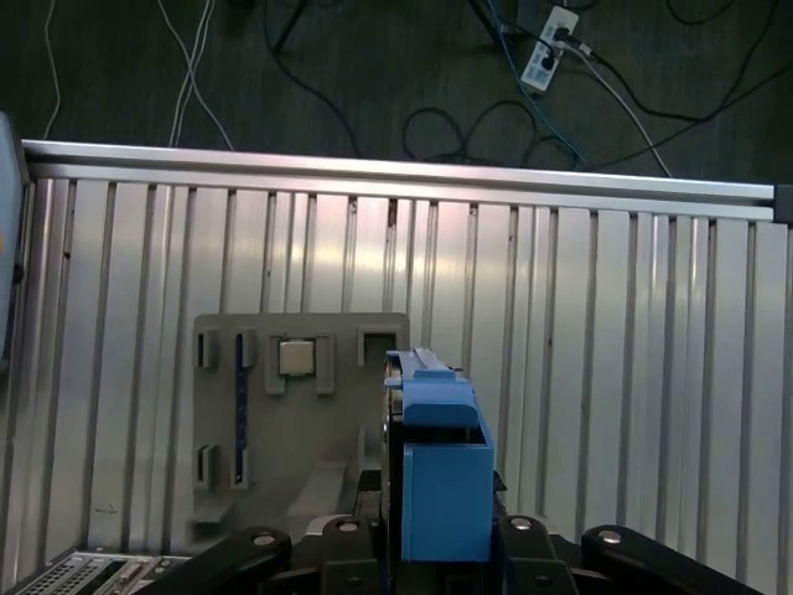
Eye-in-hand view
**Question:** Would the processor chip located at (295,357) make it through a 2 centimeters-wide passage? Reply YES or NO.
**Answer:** NO

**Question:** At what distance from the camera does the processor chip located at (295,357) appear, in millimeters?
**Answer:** 462

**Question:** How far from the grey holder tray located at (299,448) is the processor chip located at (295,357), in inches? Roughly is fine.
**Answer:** 3

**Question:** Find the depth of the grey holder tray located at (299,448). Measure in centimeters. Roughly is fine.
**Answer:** 47

